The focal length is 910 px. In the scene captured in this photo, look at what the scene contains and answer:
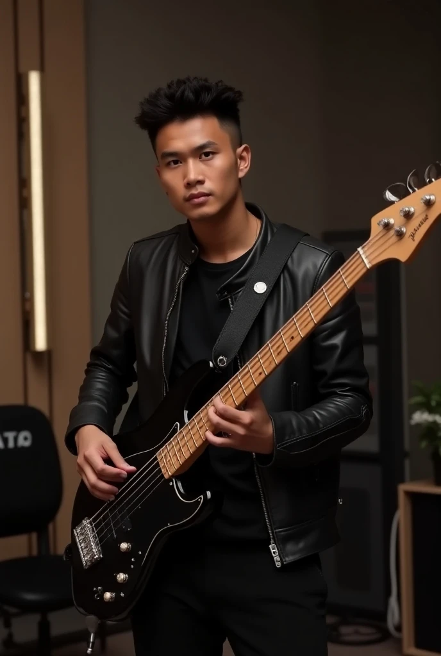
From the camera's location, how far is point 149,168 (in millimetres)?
4109

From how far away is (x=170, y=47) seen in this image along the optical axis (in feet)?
13.7

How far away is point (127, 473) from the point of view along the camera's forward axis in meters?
1.74

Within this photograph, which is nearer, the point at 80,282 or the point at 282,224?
the point at 282,224

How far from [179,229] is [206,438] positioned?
21.0 inches

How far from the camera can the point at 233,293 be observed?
1714 millimetres

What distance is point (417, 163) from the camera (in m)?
4.38

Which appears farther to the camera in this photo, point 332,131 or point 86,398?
point 332,131

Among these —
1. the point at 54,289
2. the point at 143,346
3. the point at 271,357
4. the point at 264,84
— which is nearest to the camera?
the point at 271,357

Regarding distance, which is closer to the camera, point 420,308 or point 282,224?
point 282,224

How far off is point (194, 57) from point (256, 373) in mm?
3090

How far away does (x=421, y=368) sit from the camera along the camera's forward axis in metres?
4.34

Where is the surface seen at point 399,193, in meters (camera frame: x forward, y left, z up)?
(1.38, -0.27, 0.20)

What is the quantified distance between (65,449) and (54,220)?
3.19 ft

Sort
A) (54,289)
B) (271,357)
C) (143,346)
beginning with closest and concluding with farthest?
(271,357) → (143,346) → (54,289)

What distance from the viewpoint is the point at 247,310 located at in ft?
5.46

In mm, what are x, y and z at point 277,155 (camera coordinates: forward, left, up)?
(4688, -297, 894)

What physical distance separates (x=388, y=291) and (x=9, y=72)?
1839mm

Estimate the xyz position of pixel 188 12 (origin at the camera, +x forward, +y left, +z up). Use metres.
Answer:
(4.27, 0.15, 1.49)

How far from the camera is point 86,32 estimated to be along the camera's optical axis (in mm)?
3951

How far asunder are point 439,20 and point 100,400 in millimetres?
3257

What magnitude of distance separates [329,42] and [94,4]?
1443mm

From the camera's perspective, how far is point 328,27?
4.86 metres
